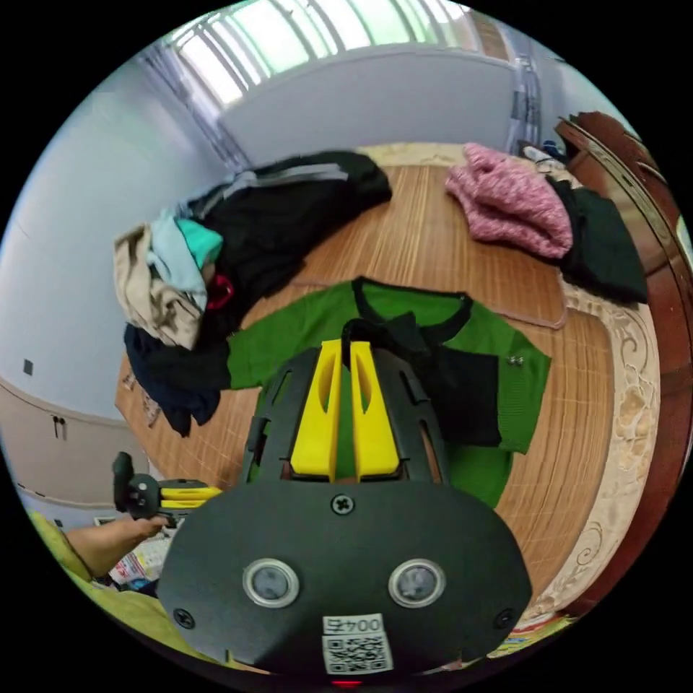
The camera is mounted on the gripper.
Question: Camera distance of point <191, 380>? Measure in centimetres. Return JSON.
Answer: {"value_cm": 42.8}

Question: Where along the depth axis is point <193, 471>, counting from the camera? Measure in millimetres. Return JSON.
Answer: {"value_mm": 395}

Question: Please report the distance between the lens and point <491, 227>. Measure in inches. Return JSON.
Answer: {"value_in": 12.2}

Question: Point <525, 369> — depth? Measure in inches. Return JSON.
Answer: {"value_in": 10.3}

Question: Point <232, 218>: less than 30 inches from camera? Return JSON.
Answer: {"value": true}

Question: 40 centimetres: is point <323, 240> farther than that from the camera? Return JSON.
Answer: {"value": true}

